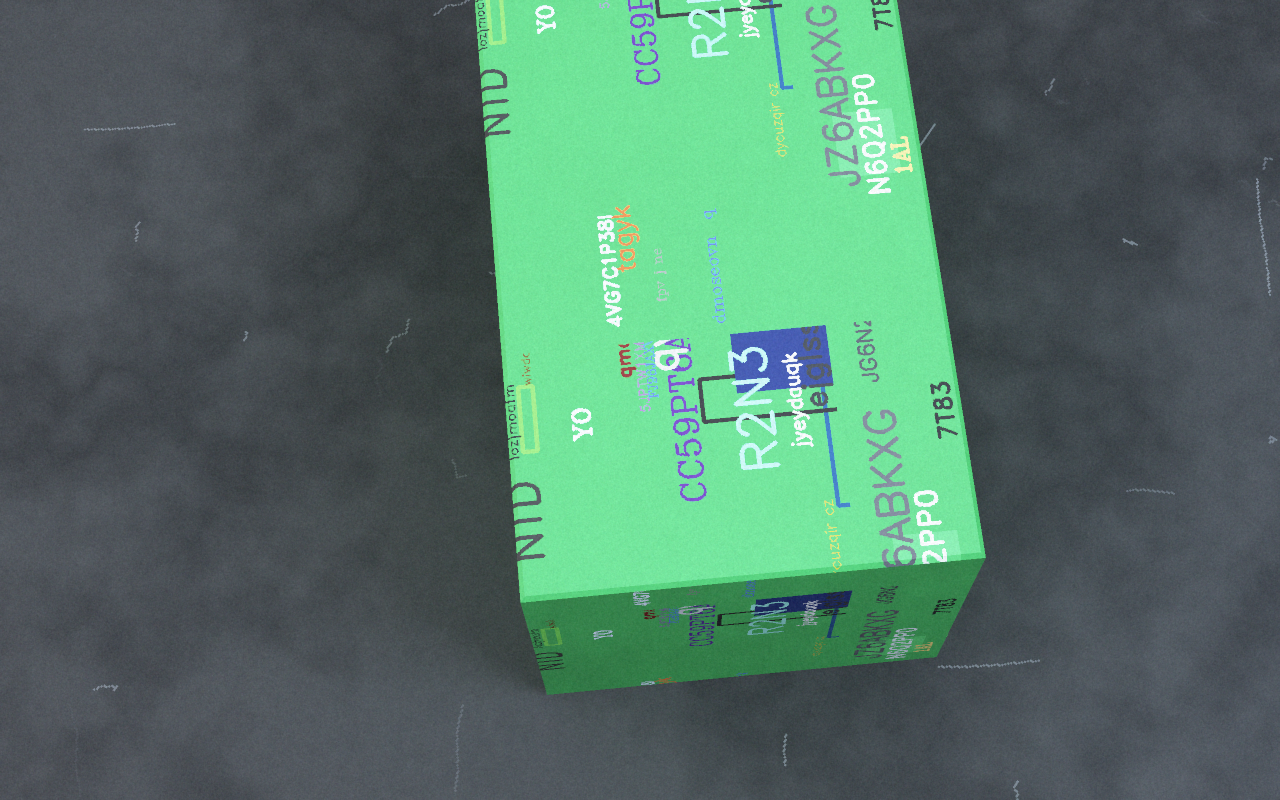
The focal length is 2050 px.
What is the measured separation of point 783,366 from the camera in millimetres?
351

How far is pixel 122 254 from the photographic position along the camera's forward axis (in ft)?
1.448

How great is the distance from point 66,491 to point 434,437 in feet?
0.251

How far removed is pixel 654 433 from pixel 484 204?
0.113 metres

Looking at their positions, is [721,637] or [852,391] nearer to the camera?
[852,391]

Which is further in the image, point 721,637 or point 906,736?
point 906,736

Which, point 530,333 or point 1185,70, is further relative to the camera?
point 1185,70

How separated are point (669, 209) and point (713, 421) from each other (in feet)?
0.133

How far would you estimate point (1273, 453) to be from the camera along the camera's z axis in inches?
16.55

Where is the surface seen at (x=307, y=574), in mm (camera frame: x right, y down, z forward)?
(-67, 35, 415)

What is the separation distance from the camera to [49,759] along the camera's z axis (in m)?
0.403

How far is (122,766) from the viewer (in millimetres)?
402

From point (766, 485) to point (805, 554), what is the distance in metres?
0.014

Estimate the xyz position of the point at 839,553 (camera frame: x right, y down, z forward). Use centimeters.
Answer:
(3.3, 2.5, 33.9)

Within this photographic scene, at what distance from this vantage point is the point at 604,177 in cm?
36.5

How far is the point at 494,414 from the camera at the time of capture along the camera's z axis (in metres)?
0.427

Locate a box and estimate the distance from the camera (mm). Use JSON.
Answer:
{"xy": [721, 340], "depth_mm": 353}

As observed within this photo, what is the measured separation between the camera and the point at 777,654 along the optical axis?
391mm
